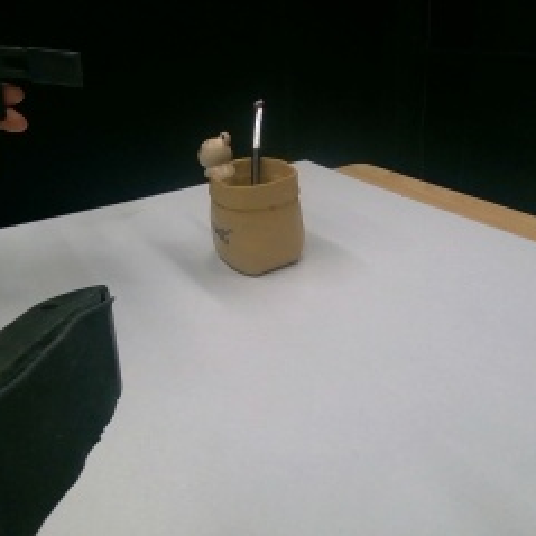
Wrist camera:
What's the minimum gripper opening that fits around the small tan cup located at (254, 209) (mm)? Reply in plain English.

I'd estimate 71 mm.

